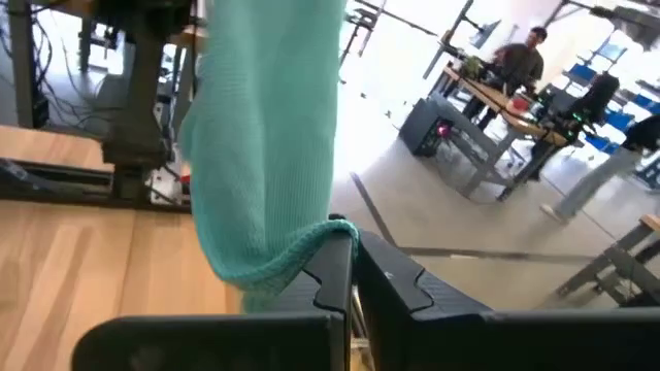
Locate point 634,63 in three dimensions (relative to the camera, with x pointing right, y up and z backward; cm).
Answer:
(350.6, 138.0, -379.8)

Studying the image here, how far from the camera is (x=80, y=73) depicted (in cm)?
212.9

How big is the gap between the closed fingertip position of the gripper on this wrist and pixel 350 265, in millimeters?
31

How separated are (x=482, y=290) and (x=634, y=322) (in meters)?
2.521

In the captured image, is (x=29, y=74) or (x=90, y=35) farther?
(x=90, y=35)

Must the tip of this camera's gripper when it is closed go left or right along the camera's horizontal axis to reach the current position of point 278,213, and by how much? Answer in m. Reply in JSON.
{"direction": "left", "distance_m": 0.030}

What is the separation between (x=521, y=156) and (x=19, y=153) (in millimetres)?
3913

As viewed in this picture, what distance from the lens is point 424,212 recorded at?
9.081 feet

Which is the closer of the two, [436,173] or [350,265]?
[350,265]

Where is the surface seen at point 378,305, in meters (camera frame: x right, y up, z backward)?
(0.012, -0.029, -0.079)

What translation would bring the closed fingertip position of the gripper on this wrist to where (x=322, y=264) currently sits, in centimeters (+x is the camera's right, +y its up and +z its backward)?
(-1.2, 0.0, 3.2)

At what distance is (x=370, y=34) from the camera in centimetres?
431.4

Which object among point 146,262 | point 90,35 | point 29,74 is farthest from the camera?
point 90,35

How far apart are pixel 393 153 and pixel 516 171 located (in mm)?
1321

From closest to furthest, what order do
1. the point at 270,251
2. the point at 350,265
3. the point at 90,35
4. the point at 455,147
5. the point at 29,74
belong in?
the point at 350,265, the point at 270,251, the point at 29,74, the point at 90,35, the point at 455,147

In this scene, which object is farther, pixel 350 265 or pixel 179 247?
pixel 179 247

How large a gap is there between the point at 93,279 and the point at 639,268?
3014 mm

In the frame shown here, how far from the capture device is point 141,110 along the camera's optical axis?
0.495 meters

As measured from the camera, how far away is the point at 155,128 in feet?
1.676

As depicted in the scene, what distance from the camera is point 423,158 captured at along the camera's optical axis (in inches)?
144.78

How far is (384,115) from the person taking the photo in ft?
13.927

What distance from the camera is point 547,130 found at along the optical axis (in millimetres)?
3032

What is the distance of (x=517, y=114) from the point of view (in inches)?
115.49

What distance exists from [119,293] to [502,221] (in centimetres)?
341.2

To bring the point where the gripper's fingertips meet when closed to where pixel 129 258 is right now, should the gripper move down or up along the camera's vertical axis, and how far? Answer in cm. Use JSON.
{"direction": "down", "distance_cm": 9.6}

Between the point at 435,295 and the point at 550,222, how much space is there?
4.379 metres

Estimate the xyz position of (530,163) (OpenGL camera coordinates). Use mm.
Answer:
(2080, 214, -3421)
